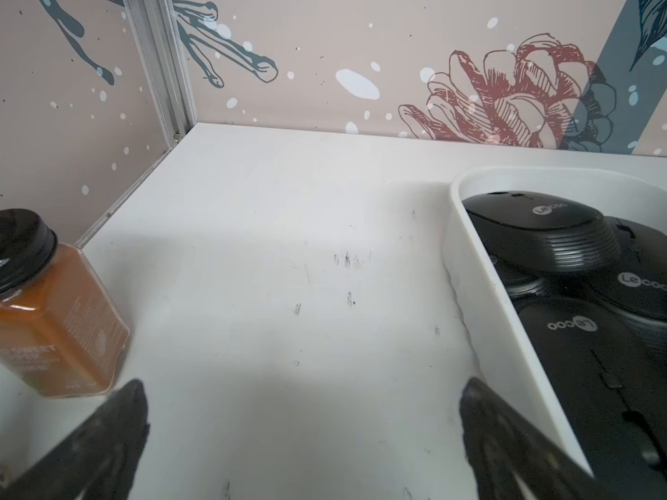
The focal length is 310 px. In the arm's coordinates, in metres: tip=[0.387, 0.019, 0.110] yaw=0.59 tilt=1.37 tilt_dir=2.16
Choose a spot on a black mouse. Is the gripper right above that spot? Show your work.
Black mouse: pixel (551, 235)
Spot straight below the gripper: (303, 489)
Gap right in the picture ≈ 0.144 m
Gap up in the picture ≈ 0.093 m
Picture right, in the arm's axes = (cos(yaw), sin(yaw)) = (cos(0.59), sin(0.59)) = (0.831, 0.556)
Picture up, in the arm's axes = (-sin(yaw), cos(yaw)) = (-0.556, 0.831)
Move = gap right × picture right + gap up × picture up = 0.144 × (0.831, 0.556) + 0.093 × (-0.556, 0.831) = (0.068, 0.157) m
Goal = tip + move = (0.387, 0.019) + (0.068, 0.157) = (0.455, 0.176) m
Distance to move = √(0.068² + 0.157²) = 0.171 m
Lined up (within 0.02 m)? 0.171 ≥ 0.02, so no
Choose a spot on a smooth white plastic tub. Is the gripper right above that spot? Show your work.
Smooth white plastic tub: pixel (622, 195)
Spot straight below the gripper: (303, 489)
Gap right in the picture ≈ 0.244 m
Gap up in the picture ≈ 0.153 m
Picture right, in the arm's axes = (cos(yaw), sin(yaw)) = (cos(0.59), sin(0.59)) = (0.831, 0.556)
Picture up, in the arm's axes = (-sin(yaw), cos(yaw)) = (-0.556, 0.831)
Move = gap right × picture right + gap up × picture up = 0.244 × (0.831, 0.556) + 0.153 × (-0.556, 0.831) = (0.118, 0.263) m
Goal = tip + move = (0.387, 0.019) + (0.118, 0.263) = (0.505, 0.282) m
Distance to move = √(0.118² + 0.263²) = 0.288 m
Lined up (within 0.02 m)? 0.288 ≥ 0.02, so no
